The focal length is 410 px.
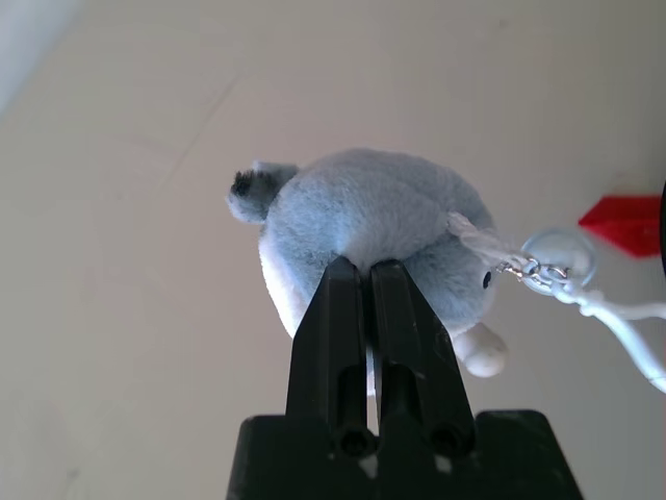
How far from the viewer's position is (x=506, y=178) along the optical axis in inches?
8.14

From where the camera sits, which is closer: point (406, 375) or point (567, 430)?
point (406, 375)

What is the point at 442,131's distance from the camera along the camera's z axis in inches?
9.30

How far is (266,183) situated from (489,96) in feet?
0.524

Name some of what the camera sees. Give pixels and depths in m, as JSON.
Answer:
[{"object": "grey plush ball", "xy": [364, 198], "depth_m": 0.118}]

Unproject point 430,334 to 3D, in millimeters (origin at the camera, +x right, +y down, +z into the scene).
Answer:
(20, 17, 83)

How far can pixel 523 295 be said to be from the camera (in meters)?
0.181

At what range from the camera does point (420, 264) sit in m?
0.119

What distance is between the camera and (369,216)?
11.5 centimetres

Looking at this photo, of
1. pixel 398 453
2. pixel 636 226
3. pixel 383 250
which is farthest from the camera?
pixel 636 226

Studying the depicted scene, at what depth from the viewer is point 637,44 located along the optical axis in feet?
0.673

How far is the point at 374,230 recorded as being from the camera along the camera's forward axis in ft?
0.377

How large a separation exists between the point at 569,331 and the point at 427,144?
126mm

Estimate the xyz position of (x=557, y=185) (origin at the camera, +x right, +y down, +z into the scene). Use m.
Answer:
(0.106, -0.031, 0.193)

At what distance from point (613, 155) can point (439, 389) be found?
0.175 metres

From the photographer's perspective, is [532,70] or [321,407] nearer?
[321,407]

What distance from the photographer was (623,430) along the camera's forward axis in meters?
0.147

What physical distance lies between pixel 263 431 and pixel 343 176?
0.081 m
